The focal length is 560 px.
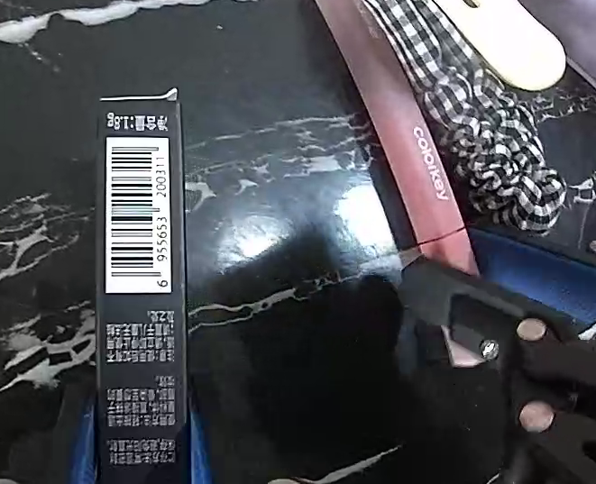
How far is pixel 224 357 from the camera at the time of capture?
0.14m

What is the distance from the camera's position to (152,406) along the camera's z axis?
3.92 inches

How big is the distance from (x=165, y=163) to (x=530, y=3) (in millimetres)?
179

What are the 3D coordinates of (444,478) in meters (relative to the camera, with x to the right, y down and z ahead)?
(0.052, 0.075, 0.167)

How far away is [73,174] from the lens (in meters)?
0.13

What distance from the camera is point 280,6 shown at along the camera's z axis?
168mm

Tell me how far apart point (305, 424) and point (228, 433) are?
5.7 centimetres

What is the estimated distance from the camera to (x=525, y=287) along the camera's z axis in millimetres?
160

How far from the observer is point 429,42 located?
153 mm

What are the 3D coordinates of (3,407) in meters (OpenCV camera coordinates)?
(-0.071, 0.042, 0.118)

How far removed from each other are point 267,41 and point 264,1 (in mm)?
15

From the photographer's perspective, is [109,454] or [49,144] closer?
[109,454]

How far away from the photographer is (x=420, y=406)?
16.6cm

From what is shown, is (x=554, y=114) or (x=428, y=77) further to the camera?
(x=554, y=114)

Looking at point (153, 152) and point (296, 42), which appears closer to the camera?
point (153, 152)

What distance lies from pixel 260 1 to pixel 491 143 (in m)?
0.09

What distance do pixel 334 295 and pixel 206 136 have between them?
0.188 ft

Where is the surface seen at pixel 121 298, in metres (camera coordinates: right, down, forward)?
(-0.033, 0.011, 0.101)

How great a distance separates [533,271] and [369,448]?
71 mm

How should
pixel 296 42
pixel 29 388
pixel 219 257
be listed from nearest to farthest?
pixel 29 388, pixel 219 257, pixel 296 42

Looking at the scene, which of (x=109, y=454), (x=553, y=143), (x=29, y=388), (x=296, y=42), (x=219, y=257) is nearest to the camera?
(x=109, y=454)

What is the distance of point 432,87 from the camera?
0.526 feet

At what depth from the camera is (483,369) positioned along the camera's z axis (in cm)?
17.8
